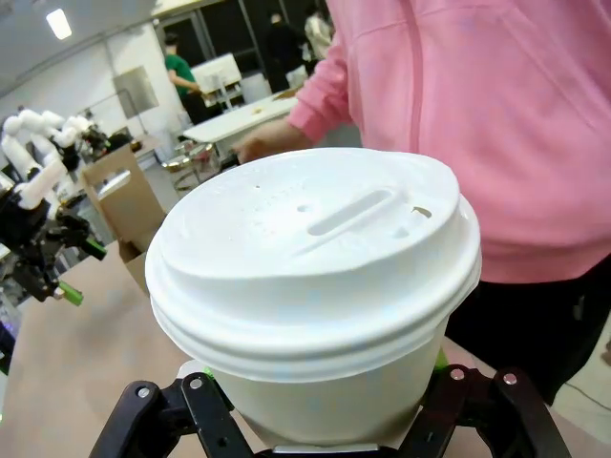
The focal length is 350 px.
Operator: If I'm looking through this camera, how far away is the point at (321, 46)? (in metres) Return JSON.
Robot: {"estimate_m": 4.49}
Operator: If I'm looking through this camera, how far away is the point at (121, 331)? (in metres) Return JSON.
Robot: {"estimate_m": 0.46}
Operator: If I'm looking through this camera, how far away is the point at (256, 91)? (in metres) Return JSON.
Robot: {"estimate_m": 4.29}
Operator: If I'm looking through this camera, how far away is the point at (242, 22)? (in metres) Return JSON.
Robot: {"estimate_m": 5.29}
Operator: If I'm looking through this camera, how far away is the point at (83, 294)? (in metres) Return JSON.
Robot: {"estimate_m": 0.60}
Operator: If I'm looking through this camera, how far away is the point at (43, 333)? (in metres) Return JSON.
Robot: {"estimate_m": 0.52}
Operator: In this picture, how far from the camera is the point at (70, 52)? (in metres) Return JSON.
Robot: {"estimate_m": 4.05}
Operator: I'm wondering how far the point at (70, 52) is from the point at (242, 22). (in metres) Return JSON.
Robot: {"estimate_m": 3.04}
